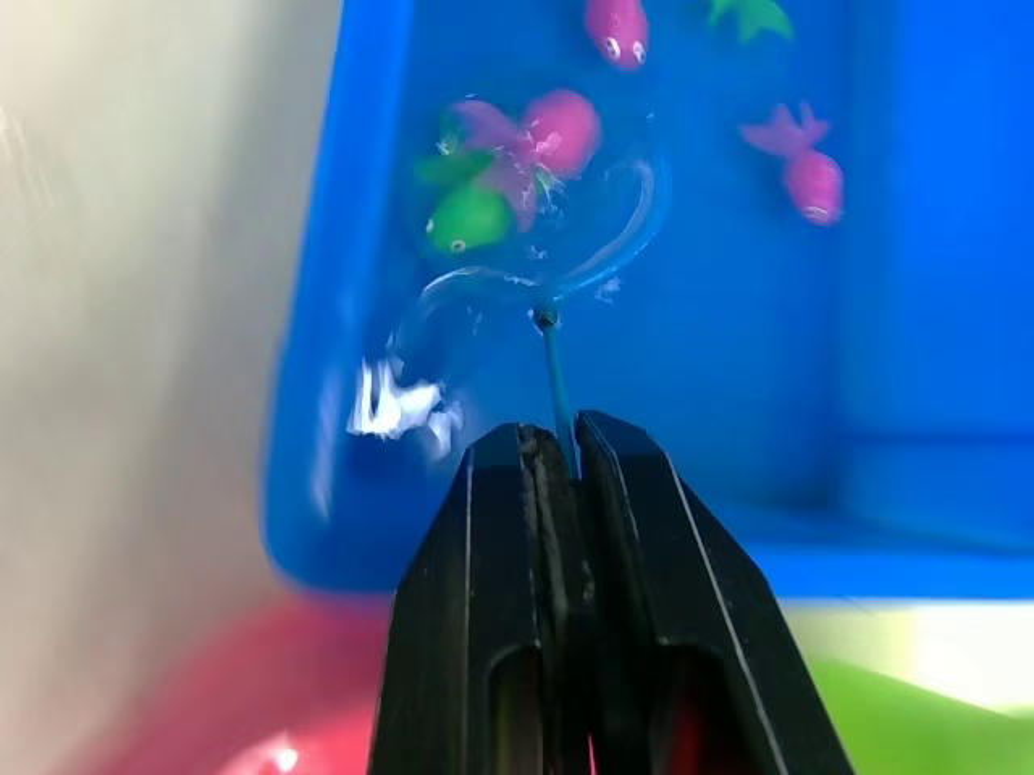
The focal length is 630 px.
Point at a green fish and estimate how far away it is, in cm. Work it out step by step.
Location: (474, 215)
Edge pixels: (430, 238), (504, 201)
Size in pixels = √((504 − 430)² + (238 − 201)²) = 83 px
Real size ≈ 2.0 cm
Depth = focal length × real size / size in pixels = 630 × 2.0 / 83 = 15.2 cm
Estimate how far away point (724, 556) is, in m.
0.063
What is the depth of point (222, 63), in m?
0.161
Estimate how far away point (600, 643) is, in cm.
6.1
